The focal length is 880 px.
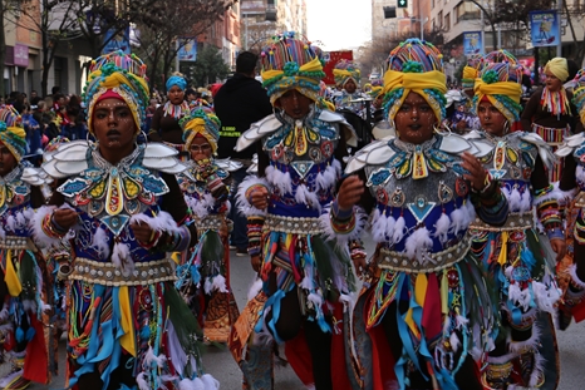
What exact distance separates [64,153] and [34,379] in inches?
96.3

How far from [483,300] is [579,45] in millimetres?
41263

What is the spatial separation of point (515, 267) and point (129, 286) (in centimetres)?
260

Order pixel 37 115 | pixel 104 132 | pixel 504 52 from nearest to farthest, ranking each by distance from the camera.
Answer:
pixel 104 132, pixel 504 52, pixel 37 115

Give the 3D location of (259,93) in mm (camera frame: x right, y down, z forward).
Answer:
(-376, -1148, 9872)

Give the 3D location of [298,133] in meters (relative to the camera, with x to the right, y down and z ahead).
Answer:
(0.03, -0.37, 5.25)

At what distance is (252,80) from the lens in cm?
998

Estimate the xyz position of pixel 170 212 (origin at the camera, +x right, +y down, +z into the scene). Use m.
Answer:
(-0.58, 0.08, 4.18)

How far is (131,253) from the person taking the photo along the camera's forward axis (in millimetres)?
4012

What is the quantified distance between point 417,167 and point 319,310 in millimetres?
1209

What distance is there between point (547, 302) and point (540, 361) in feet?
1.25

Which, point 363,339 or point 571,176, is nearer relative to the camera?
point 363,339

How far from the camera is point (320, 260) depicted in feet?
16.6

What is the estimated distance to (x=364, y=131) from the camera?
1324cm

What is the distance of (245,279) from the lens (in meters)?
9.28

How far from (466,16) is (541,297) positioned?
71869 millimetres

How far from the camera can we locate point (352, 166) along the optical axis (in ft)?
14.1

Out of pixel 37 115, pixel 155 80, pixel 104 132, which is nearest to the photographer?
pixel 104 132

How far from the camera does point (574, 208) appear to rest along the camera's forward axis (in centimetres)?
664

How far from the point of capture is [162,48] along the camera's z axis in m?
46.8

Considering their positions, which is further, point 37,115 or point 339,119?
point 37,115

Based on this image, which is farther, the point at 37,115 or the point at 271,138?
the point at 37,115

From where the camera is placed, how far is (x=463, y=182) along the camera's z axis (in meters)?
4.12
